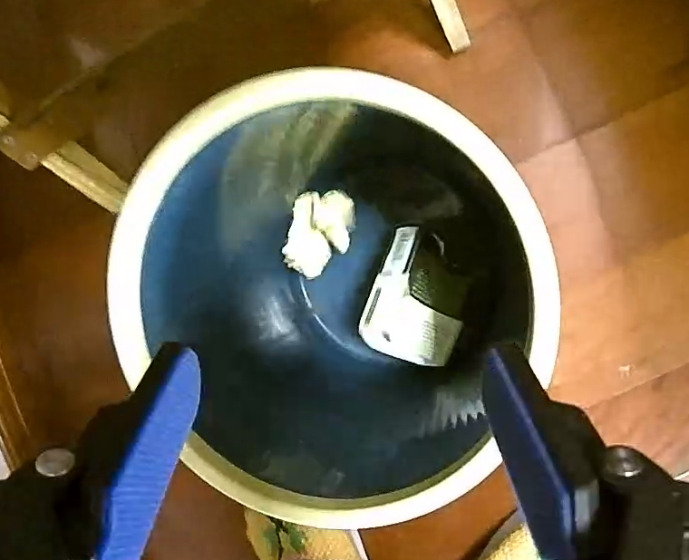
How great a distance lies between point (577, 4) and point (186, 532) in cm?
78.4

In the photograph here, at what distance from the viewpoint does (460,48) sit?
0.513 m

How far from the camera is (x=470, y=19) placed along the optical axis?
1.688 ft

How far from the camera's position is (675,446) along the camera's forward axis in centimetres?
50.6

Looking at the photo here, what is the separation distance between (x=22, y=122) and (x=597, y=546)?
0.531m

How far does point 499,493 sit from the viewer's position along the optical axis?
528 millimetres

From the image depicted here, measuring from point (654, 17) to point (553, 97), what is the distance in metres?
0.145

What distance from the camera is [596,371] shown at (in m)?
0.520

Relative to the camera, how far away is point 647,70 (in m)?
0.471

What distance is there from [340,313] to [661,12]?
44.0 centimetres

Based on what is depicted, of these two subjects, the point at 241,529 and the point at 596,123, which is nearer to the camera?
the point at 596,123

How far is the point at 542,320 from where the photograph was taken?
0.898ft

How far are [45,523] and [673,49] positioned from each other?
60.2cm

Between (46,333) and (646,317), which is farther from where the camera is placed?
(46,333)

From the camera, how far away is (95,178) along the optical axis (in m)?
0.552

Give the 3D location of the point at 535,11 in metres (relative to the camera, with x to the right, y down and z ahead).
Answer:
(0.195, -0.266, 0.496)

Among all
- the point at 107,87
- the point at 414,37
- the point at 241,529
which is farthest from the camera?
the point at 241,529

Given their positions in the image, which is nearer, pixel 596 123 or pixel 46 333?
pixel 596 123

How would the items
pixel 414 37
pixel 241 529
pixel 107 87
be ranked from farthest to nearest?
pixel 241 529 > pixel 414 37 > pixel 107 87

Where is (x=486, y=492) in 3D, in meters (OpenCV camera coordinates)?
(0.141, 0.219, 0.529)

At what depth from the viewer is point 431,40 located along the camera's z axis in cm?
52.7

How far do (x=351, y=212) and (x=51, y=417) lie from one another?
553 millimetres

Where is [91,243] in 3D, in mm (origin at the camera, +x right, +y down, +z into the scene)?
(-318, -39, 655)
